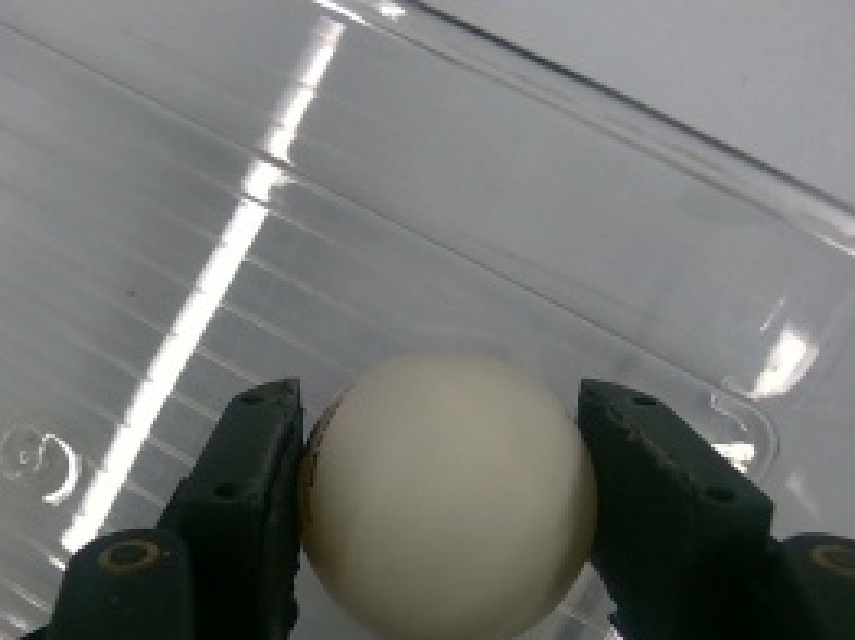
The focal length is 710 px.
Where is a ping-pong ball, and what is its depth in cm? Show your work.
Pixel: (448, 475)
Opposite edges: (301, 501), (595, 501)
Size in the image = 595 - 301 = 294 px
True size ≈ 3.7 cm
Distance from the camera = focal length × true size / size in the image = 710 × 3.7 / 294 = 8.9 cm
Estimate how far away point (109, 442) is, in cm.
14.9
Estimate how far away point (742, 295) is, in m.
0.14
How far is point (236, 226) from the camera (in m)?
0.14
